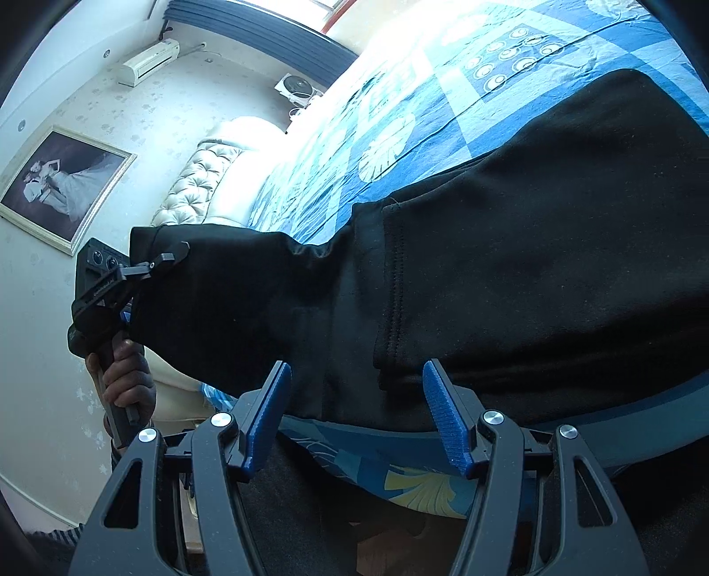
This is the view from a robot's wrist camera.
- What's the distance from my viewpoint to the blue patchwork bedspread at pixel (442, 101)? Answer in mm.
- 263 mm
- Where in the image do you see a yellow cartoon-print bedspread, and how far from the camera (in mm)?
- I'd need a view that shows the yellow cartoon-print bedspread, and this one doesn't.
